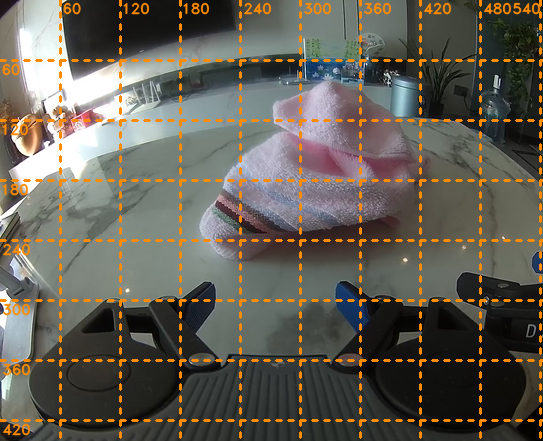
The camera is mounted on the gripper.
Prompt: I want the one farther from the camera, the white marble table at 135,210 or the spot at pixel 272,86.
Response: the spot at pixel 272,86

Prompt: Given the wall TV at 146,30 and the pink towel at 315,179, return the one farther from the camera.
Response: the wall TV

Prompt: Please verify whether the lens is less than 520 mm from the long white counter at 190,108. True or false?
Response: false

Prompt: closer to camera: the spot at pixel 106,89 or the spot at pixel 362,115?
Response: the spot at pixel 362,115

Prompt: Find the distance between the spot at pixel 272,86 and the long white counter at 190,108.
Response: 474 mm

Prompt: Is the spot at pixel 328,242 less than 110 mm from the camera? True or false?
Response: false

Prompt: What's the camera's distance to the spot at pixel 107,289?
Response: 188 mm

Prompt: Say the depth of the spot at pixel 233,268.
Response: 197 mm

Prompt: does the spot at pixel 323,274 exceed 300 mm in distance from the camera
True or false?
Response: false

